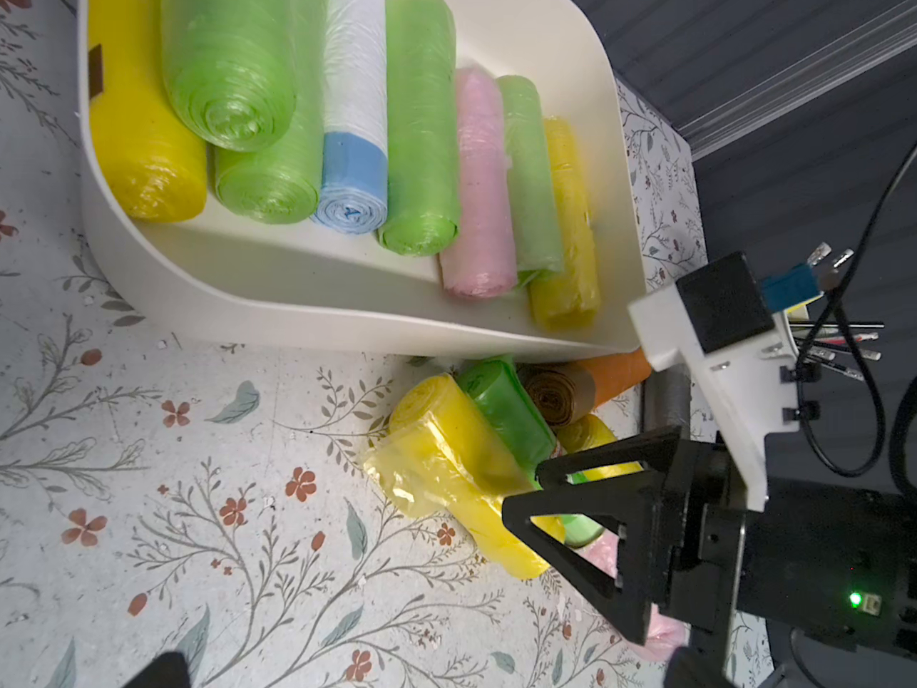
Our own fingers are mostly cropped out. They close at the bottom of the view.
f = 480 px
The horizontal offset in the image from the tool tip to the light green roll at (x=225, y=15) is 2.7 inches to the left.
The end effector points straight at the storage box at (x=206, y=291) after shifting 2.8 inches to the left and 1.9 inches up.
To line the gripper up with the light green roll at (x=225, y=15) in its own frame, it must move 5.0 inches up.
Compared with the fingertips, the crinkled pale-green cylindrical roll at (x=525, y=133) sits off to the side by 2.9 inches to the right.
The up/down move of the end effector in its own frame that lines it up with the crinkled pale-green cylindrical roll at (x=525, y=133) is 3.7 inches up.
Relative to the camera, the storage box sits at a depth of 6.1 inches.
